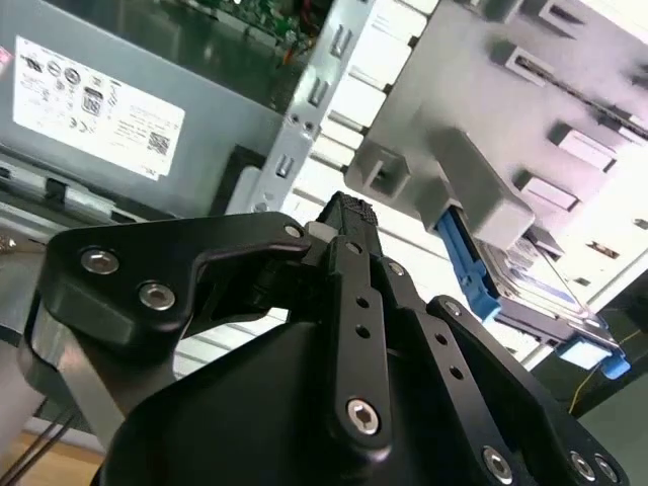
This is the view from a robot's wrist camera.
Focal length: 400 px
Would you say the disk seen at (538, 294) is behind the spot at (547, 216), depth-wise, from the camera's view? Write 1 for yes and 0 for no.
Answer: 0
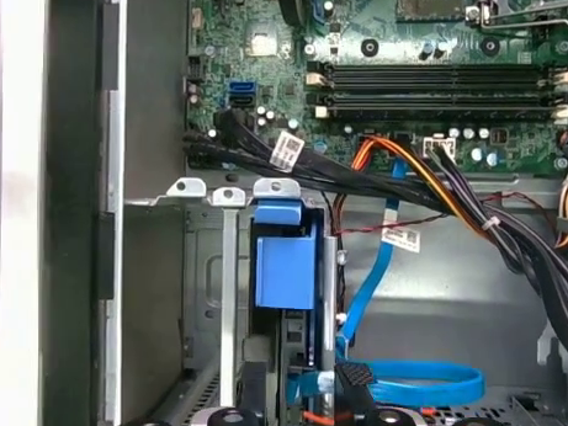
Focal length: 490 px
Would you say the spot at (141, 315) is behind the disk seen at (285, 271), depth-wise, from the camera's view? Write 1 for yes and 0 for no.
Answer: 1
